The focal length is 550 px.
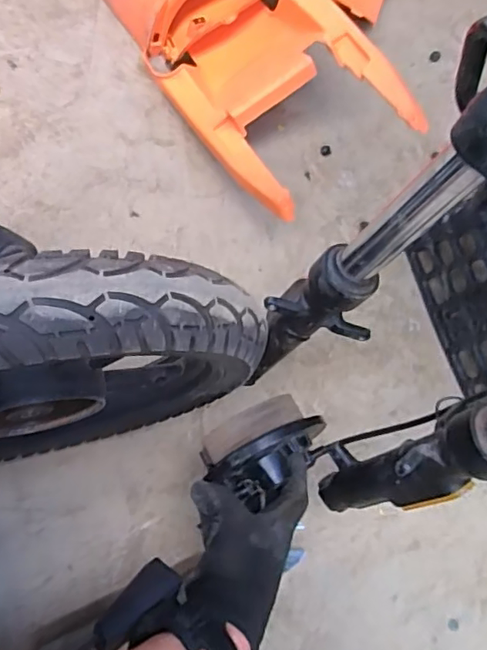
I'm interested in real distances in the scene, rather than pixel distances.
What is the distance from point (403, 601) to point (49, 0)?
0.937 meters

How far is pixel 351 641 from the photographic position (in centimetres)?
61.3

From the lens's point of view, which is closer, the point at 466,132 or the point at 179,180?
the point at 466,132

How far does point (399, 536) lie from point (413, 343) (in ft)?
0.727

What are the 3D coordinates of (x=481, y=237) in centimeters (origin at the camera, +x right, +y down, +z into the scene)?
(26.7, -10.6, 67.3)

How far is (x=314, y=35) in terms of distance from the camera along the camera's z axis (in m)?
0.695

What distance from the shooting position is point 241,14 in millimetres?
749

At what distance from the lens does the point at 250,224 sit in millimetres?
749

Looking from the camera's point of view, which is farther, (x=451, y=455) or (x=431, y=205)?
(x=451, y=455)

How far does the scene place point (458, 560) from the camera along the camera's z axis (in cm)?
65.7

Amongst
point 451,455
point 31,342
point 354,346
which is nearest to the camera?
point 31,342

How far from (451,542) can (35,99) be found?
764mm

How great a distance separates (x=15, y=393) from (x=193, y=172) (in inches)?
18.25

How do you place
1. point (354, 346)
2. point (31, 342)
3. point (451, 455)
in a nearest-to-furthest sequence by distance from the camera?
point (31, 342) < point (451, 455) < point (354, 346)

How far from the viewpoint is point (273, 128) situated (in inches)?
31.18

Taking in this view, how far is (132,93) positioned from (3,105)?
0.189 meters

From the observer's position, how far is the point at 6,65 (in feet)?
2.464

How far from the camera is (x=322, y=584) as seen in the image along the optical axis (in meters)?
0.631

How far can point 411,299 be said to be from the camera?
74.4cm

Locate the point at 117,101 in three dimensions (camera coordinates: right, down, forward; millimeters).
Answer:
(-189, -335, 770)

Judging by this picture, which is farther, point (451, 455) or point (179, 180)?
point (179, 180)

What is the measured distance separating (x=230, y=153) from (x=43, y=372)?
0.432 m

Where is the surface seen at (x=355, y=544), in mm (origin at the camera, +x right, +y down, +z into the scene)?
(113, 231, 645)
